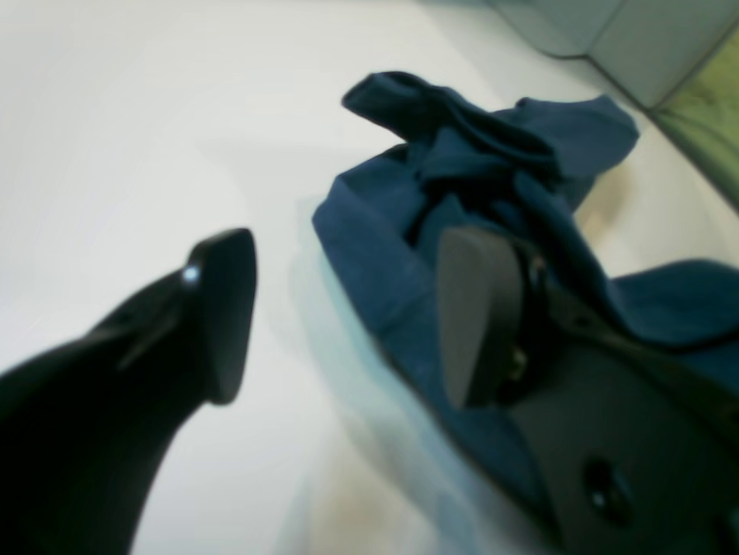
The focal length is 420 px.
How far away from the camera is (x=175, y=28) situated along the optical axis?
1.056 ft

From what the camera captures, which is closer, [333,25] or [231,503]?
[231,503]

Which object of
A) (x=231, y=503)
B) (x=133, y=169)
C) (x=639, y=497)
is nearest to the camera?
(x=639, y=497)

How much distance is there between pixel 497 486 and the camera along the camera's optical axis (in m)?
0.19

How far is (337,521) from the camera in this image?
16.7 centimetres

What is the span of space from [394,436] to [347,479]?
28 mm

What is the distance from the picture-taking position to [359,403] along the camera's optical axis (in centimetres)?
19.6

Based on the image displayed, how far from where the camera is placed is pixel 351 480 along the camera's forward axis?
0.580 ft

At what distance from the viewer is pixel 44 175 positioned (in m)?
0.22

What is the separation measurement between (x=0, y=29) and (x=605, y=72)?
53.8 cm

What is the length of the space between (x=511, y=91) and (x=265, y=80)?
0.720 feet

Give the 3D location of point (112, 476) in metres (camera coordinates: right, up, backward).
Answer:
(-0.041, -0.032, -0.065)

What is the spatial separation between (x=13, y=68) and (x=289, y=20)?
0.21 meters

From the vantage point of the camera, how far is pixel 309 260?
0.23 metres

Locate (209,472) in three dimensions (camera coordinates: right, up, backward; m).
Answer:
(-0.065, -0.078, -0.166)

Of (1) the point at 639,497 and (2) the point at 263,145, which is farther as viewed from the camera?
(2) the point at 263,145

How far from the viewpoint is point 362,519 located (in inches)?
6.68

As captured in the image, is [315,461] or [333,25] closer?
[315,461]

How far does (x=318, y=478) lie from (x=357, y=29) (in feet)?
1.23

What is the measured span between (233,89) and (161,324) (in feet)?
0.89

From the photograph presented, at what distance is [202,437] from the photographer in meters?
0.17

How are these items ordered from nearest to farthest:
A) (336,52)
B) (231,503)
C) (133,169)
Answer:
(231,503) < (133,169) < (336,52)

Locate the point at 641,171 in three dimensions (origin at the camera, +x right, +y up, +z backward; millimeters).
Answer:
(232, 91, -370)
